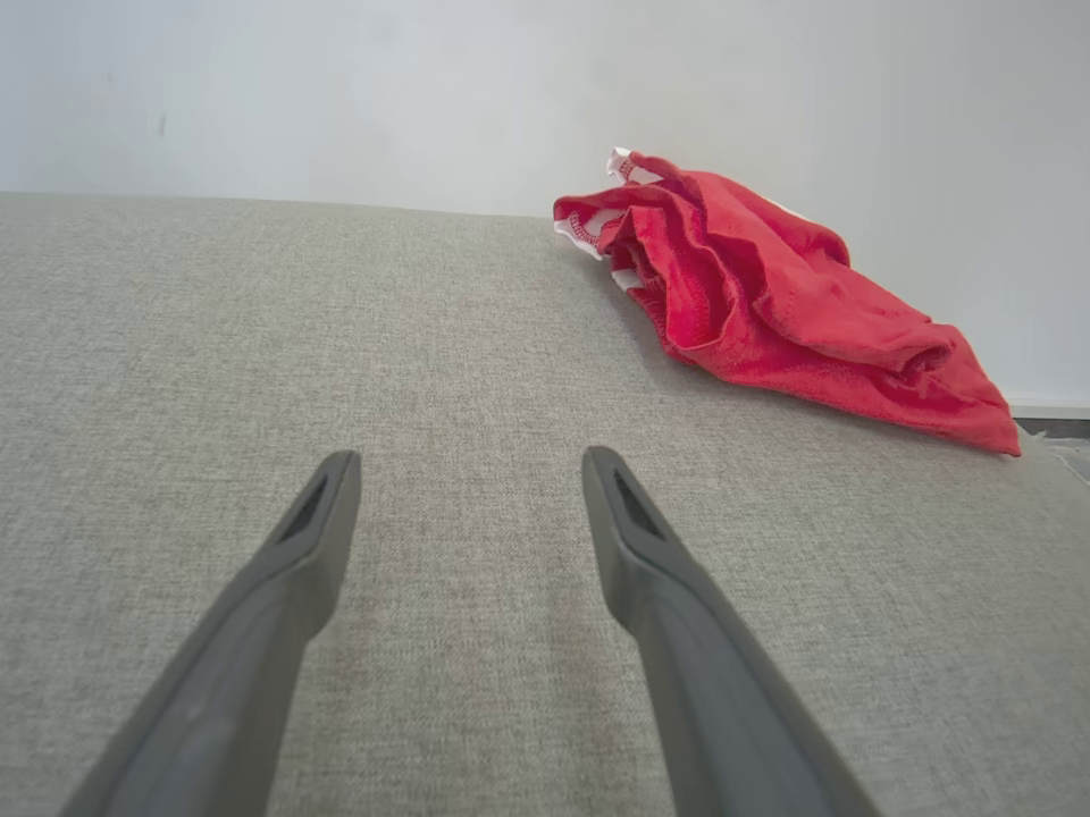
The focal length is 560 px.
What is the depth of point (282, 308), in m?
0.217
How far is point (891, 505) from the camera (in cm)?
17.9
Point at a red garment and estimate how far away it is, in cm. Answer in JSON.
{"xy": [765, 313], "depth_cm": 18.9}
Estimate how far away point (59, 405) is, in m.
0.163
